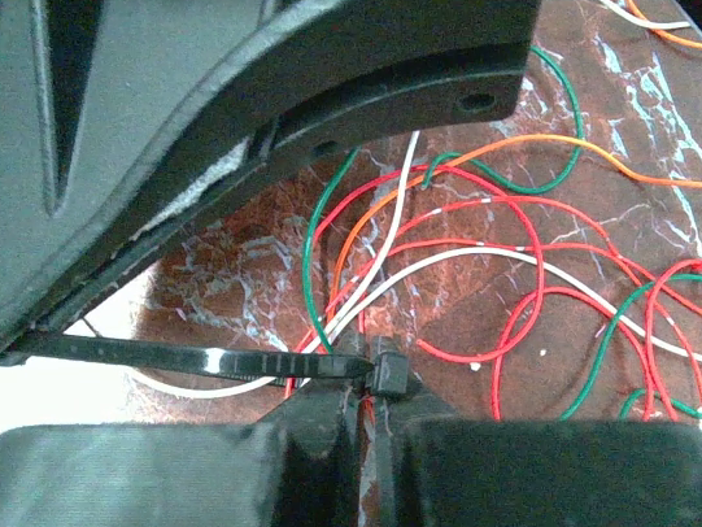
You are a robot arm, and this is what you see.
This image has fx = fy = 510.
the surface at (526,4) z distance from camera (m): 0.067
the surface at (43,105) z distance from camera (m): 0.078
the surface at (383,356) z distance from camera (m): 0.116
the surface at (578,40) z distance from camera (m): 0.194
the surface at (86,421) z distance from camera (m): 0.138
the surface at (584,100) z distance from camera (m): 0.189
